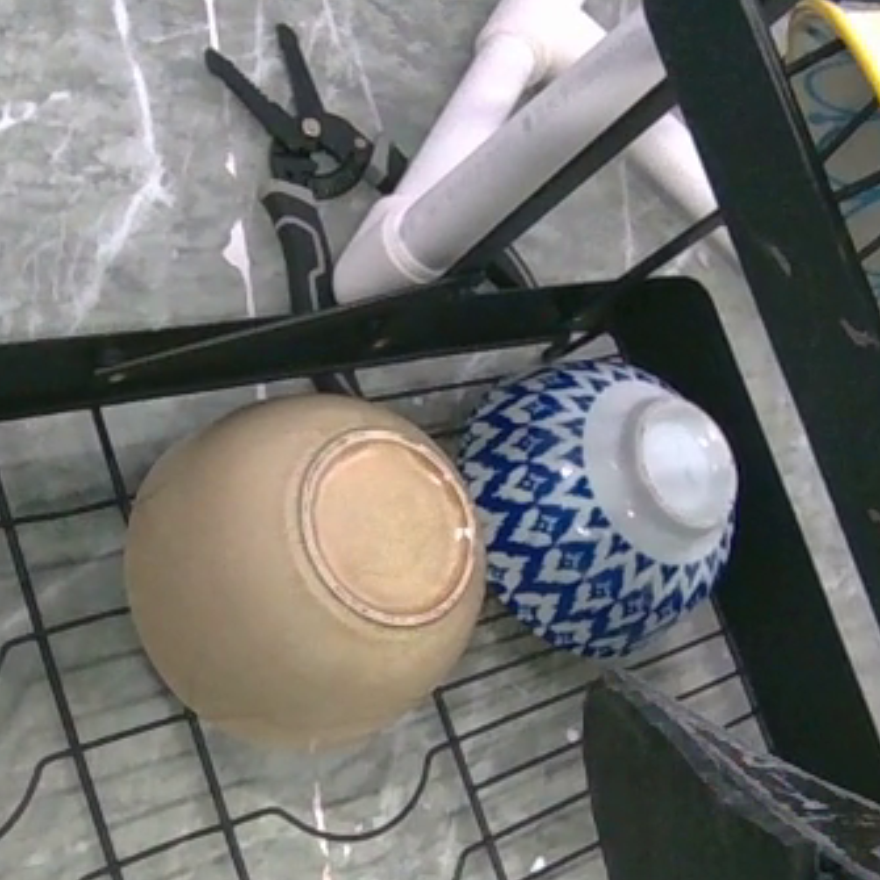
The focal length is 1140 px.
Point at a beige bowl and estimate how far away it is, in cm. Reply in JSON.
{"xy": [303, 573], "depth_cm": 30.7}
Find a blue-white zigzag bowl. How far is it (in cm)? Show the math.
Pixel: (597, 505)
Opposite edges: (571, 361), (642, 641)
Apparent span = sqrt((642 - 571)**2 + (641 - 361)**2) = 289 px
Actual span ~ 10.5 cm
Depth = focal length * actual span / apparent span = 1140 * 10.5 / 289 = 41.4 cm
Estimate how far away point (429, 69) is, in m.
0.509
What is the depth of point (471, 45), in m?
0.526
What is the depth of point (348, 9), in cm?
49.6
